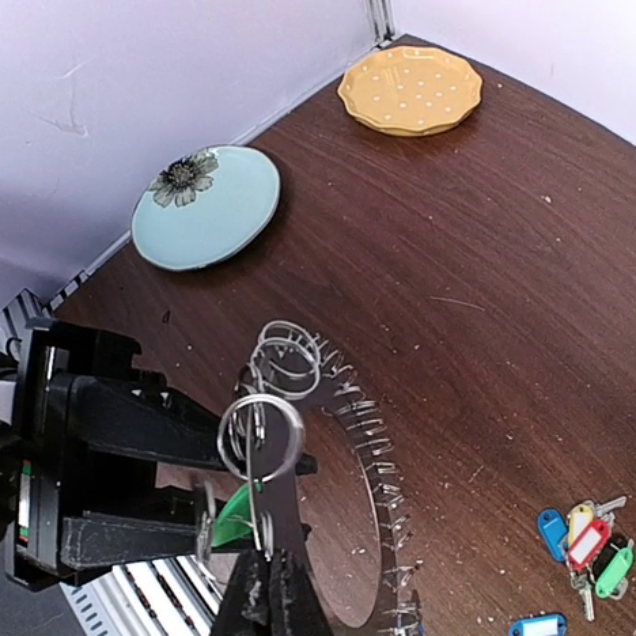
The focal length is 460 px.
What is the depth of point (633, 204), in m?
0.399
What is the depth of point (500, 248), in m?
0.431
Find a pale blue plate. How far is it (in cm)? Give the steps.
Position in the image: (212, 200)
Edge pixels: (134, 243), (277, 172)
Span in pixels = √((277 - 134)² + (243 - 172)²) = 160 px
Actual span ≈ 19.7 cm
Depth = focal length × actual span / span in pixels = 460 × 19.7 / 160 = 56.6 cm
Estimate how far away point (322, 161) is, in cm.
55.3
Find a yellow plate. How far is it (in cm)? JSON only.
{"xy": [402, 91], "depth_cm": 55.7}
